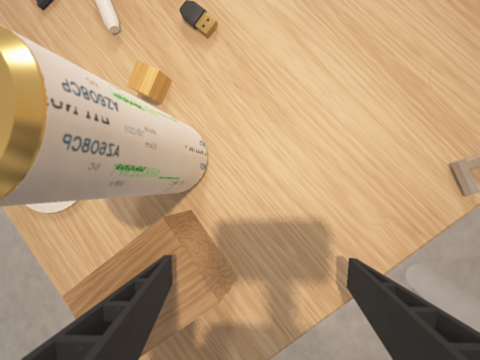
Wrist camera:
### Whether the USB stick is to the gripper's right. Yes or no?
no

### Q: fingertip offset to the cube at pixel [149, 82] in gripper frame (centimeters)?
left 7.6 centimeters / up 11.3 centimeters / forward 5.6 centimeters

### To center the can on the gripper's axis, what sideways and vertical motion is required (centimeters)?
left 5.8 centimeters / up 7.3 centimeters

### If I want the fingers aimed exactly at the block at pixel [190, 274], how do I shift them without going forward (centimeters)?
left 3.9 centimeters / down 0.5 centimeters

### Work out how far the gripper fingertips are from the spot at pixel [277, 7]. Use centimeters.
about 17.9 centimeters

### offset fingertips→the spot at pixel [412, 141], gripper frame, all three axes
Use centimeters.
right 9.8 centimeters / up 7.1 centimeters / forward 3.4 centimeters

